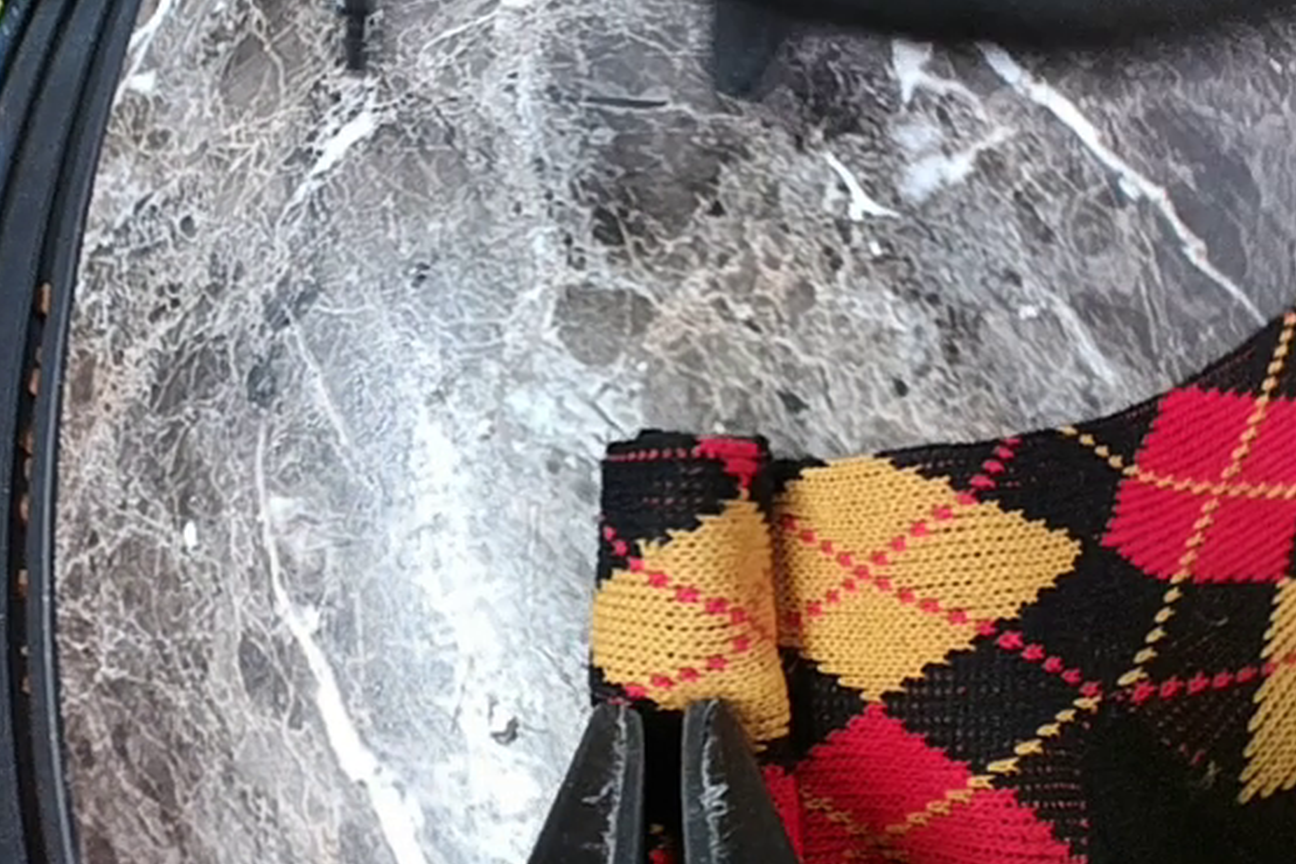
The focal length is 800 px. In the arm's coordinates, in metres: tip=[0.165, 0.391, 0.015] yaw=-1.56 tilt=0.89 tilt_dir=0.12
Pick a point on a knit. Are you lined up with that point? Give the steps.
Knit: pixel (1115, 652)
Spot straight below the gripper: (663, 739)
Offset right in the image: about 0.060 m
Offset up in the image: about 0.006 m
Image right, in the arm's axes = (cos(yaw), sin(yaw)) = (cos(-1.56), sin(-1.56)) = (0.011, -1.000)
Image up, in the arm's axes = (-sin(yaw), cos(yaw)) = (1.000, 0.011)
Move = offset right * image right + offset up * image up = 0.060 * (0.011, -1.000) + 0.006 * (1.000, 0.011) = (0.007, -0.060) m
New position = tip + move = (0.165, 0.391) + (0.007, -0.060) = (0.172, 0.331) m
Length of the move = sqrt(0.007^2 + (-0.060)^2) = 0.060 m
Lined up (within 0.02 m)? 0.060 >= 0.02, so no
